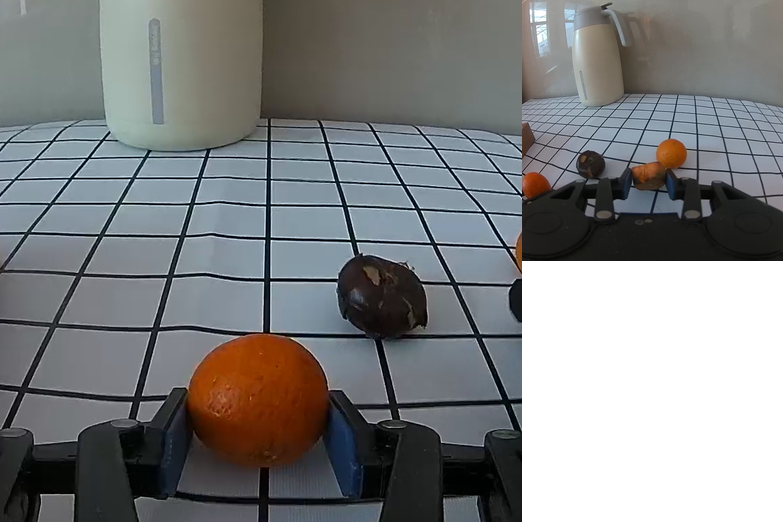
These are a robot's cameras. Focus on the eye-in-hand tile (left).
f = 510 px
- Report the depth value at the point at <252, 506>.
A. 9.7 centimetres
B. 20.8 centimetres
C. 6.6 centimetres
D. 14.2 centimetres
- D
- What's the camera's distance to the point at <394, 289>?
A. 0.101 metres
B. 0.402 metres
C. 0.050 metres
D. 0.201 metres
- D
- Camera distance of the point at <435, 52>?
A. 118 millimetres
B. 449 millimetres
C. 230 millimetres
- B
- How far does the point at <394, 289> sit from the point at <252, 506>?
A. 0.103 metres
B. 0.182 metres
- A
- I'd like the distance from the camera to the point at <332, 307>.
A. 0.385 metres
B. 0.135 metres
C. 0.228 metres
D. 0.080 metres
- C
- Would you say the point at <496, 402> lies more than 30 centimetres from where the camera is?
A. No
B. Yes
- A
